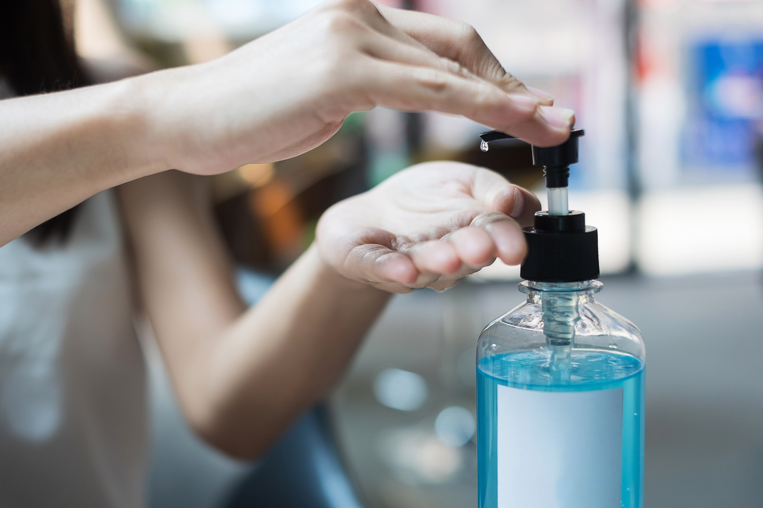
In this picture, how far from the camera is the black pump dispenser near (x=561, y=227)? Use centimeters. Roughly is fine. 40 centimeters
